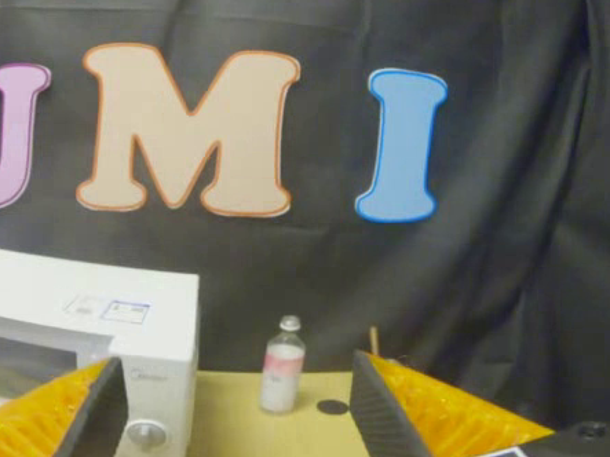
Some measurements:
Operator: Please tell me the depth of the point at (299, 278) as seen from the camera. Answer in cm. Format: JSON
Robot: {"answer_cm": 80.2}
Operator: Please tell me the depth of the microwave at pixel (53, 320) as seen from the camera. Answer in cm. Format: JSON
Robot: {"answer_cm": 39.5}
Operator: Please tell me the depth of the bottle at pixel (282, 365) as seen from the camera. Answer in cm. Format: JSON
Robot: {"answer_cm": 66.5}
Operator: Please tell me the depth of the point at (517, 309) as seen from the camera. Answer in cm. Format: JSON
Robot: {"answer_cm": 93.2}
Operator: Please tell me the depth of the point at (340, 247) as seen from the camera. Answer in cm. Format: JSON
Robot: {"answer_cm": 80.7}
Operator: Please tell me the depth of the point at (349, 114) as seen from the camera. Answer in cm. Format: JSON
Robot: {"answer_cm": 75.4}
